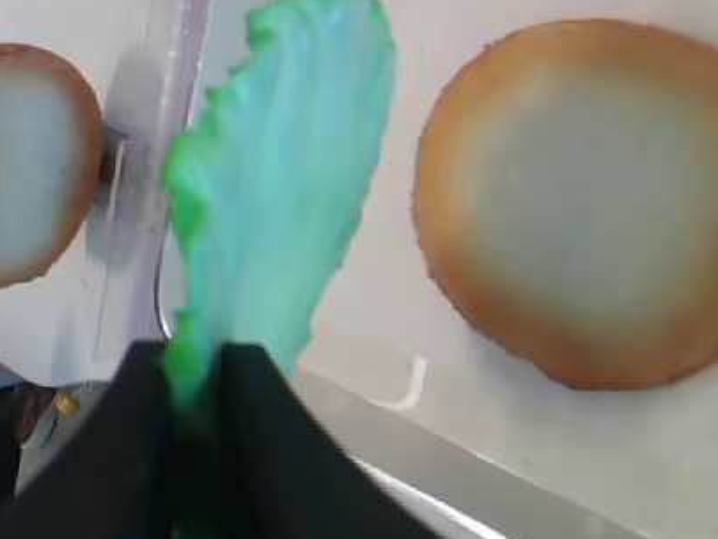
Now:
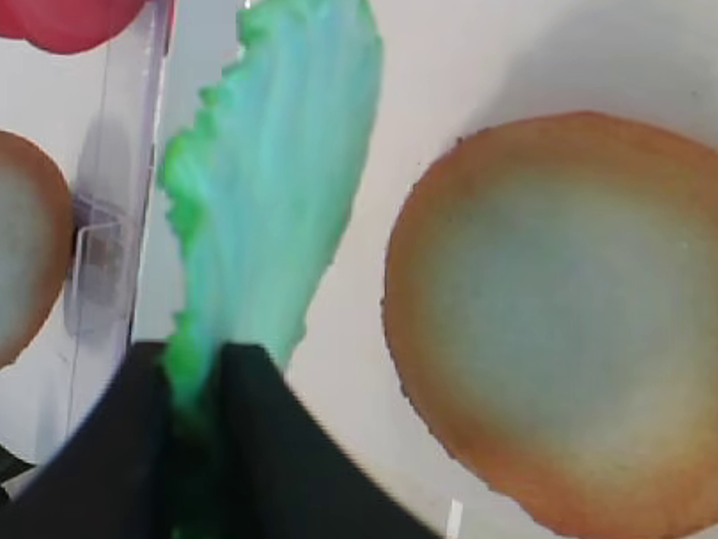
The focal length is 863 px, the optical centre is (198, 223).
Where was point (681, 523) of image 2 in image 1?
[677, 367]
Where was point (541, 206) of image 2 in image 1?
[562, 99]
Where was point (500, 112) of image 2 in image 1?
[522, 26]
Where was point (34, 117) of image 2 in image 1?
[65, 52]
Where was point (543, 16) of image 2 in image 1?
out of view
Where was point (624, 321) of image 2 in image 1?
[633, 194]
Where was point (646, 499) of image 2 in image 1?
[647, 348]
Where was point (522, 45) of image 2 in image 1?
out of view
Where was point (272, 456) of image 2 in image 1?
on the gripper
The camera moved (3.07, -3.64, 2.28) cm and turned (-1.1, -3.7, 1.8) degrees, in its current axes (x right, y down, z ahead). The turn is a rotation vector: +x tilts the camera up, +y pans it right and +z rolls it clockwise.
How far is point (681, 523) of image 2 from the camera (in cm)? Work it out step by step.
In image 1: (677, 367)
Lens distortion: small
Corrected for the turn = (677, 367) rotated by (1.1, 3.7, -1.8) degrees = (755, 339)
Shift in y = 339 - 523 = -184 px
Pixels from centre = 339 - 223 = 116 px
Depth = (focal length × move down - pixels from centre × move ahead) / shift = (863 × (-3.64) - 116 × 2.28) / (-184) = (-3141.32 - 264.48) / (-184) = -3405.8 / (-184) = 18.5 cm
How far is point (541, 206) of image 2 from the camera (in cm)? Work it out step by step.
In image 1: (562, 99)
Lens distortion: small
Corrected for the turn = (562, 99) rotated by (1.1, 3.7, -1.8) degrees = (626, 65)
Shift in y = 65 - 206 = -141 px
Pixels from centre = 65 - 223 = -158 px
Depth = (focal length × move down - pixels from centre × move ahead) / shift = (863 × (-3.64) - (-158) × 2.28) / (-141) = (-3141.32 - (-360.24)) / (-141) = -2781.08 / (-141) = 19.7 cm
